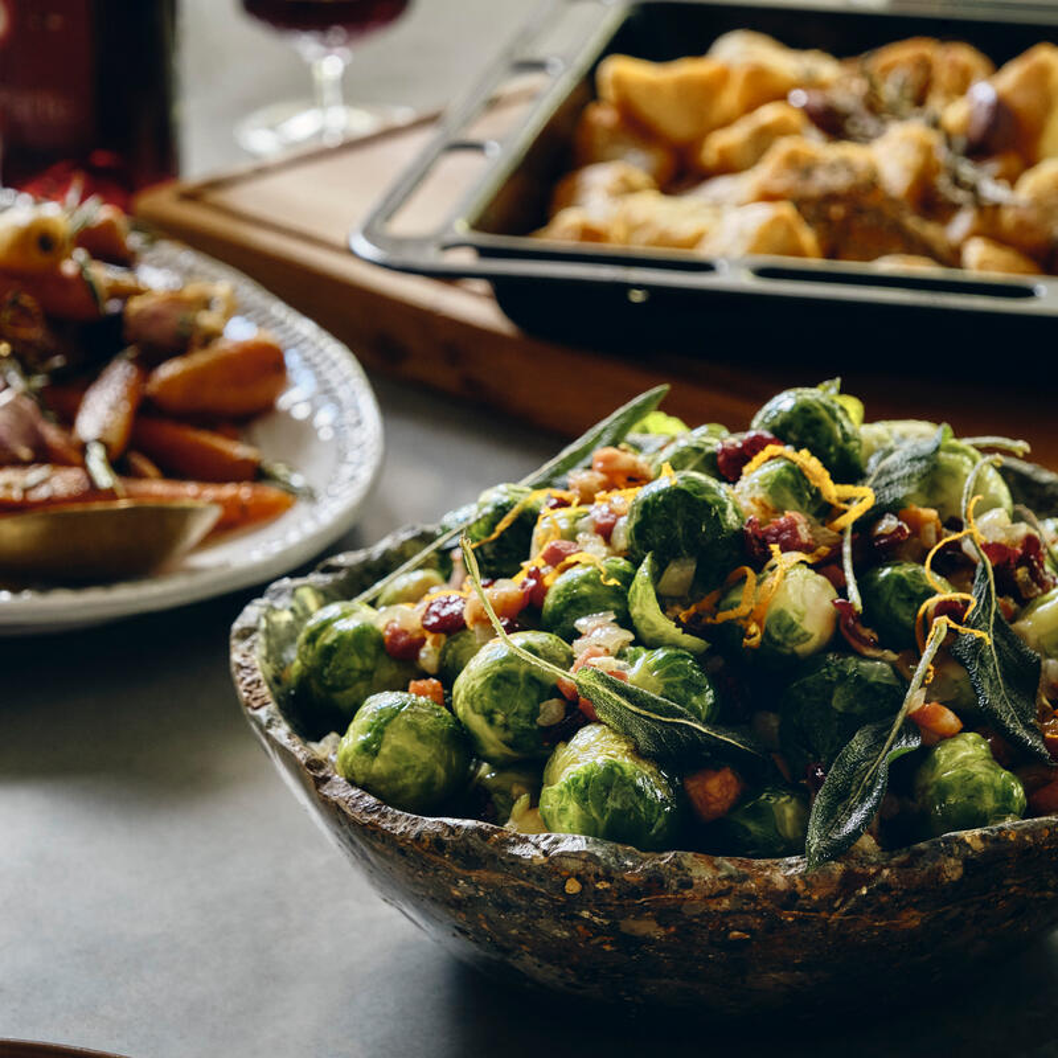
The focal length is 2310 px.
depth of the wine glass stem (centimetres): 128.6
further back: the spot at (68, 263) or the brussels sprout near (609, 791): spot at (68, 263)
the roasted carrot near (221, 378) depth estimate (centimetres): 84.4
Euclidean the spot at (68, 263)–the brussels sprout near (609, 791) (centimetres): 40.8
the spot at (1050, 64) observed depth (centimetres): 105.2
